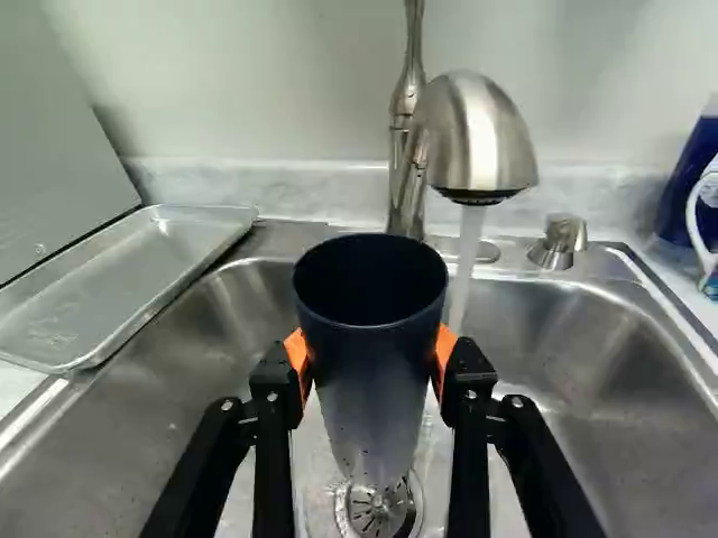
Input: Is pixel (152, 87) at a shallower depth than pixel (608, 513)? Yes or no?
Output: No.
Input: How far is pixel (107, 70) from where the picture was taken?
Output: About 16.1 inches.
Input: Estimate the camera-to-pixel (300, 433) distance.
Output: About 16.1 inches.
